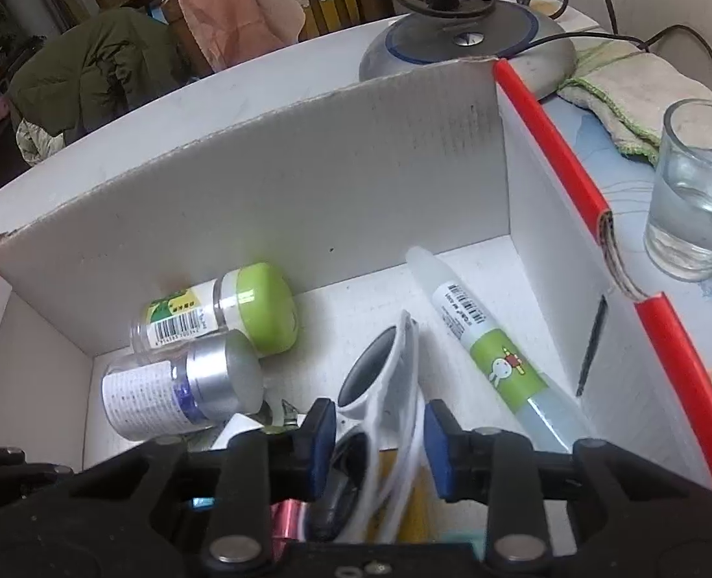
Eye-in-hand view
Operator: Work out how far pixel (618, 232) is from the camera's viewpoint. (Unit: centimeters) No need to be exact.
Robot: 23
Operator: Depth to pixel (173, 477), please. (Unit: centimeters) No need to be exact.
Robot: 8
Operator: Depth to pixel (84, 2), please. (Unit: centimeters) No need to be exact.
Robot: 353
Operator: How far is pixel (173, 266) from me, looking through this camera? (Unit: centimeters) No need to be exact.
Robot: 23
